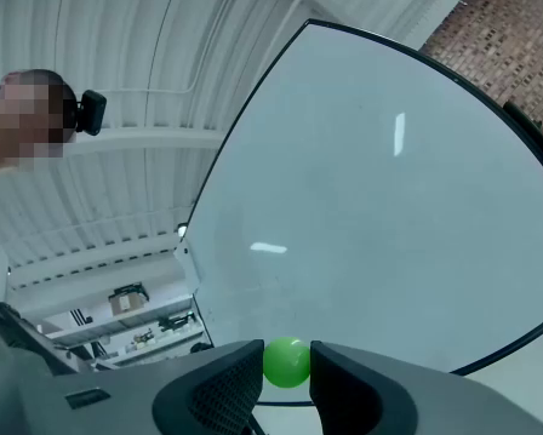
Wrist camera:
From the camera's viewpoint, the farther of point (x=445, y=133) and point (x=194, y=101) is point (x=194, y=101).
The distance from point (x=154, y=288) to point (x=150, y=335) is 103.3 cm.
Seen from the camera, point (x=410, y=312) lies at a depth of 27.4 cm.
